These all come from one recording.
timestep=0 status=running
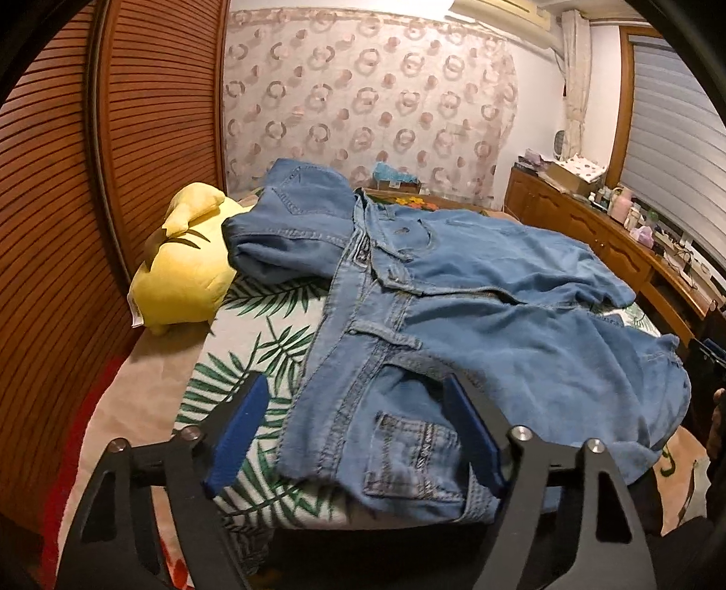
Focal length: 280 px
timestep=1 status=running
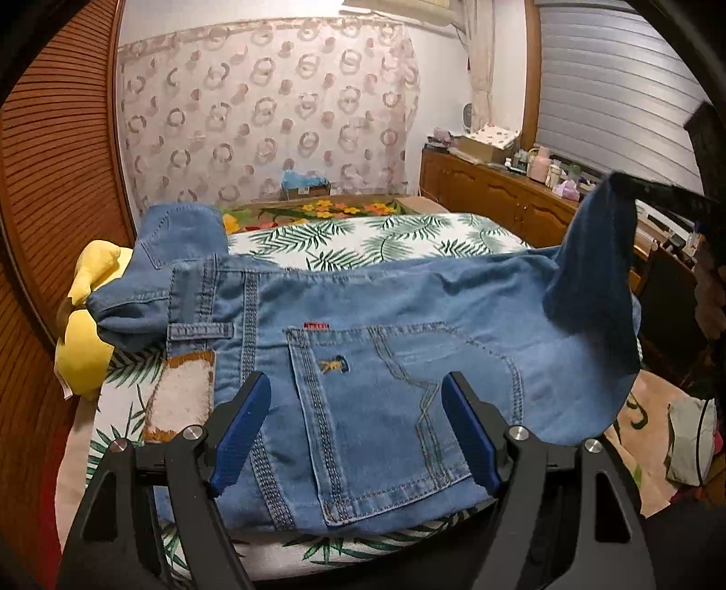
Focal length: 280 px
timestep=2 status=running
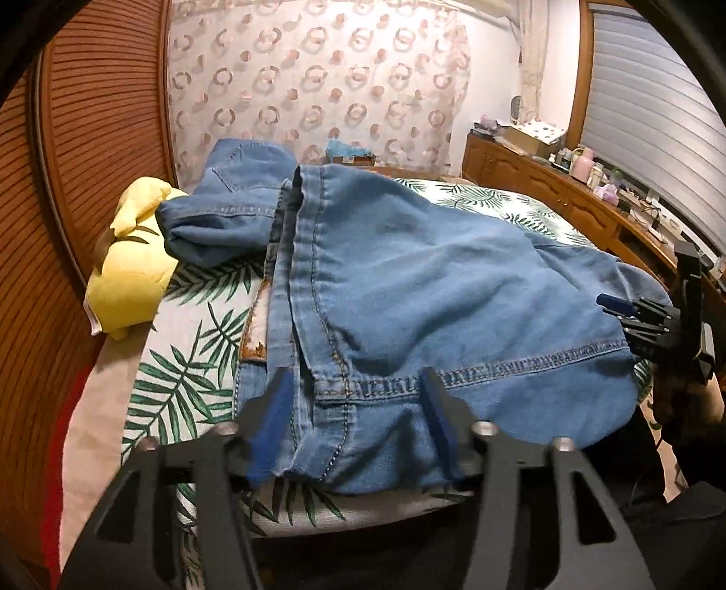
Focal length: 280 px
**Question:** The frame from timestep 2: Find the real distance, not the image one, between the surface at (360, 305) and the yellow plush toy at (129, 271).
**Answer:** 408 millimetres

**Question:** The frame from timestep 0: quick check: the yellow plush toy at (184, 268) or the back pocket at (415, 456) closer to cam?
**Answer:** the back pocket

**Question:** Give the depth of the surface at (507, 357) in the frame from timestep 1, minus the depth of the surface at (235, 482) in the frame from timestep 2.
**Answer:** 155 millimetres

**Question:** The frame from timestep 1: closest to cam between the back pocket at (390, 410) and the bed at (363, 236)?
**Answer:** the back pocket

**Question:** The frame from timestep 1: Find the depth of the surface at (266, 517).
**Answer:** 108 millimetres

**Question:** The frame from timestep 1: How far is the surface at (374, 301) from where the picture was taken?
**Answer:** 261 millimetres

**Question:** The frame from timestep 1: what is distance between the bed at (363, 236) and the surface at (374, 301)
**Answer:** 201 millimetres

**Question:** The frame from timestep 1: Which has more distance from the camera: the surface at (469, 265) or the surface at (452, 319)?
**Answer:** the surface at (469, 265)

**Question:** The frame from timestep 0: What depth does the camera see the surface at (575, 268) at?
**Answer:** 362 millimetres

